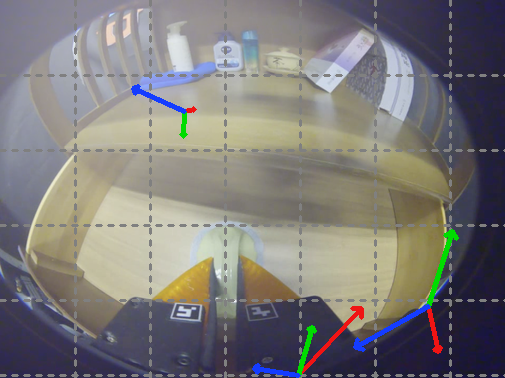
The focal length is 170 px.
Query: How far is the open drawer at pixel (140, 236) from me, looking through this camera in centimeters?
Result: approximately 17.8 cm
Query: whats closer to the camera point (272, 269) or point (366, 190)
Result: point (272, 269)
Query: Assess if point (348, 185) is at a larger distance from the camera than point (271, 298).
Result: yep
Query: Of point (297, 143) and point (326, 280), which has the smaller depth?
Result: point (297, 143)
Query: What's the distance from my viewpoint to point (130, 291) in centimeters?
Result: approximately 12.8 cm
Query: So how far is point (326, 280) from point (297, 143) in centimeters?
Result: approximately 17.2 cm
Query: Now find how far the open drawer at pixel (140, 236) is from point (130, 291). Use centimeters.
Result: approximately 9.0 cm
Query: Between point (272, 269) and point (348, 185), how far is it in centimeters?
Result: approximately 18.2 cm
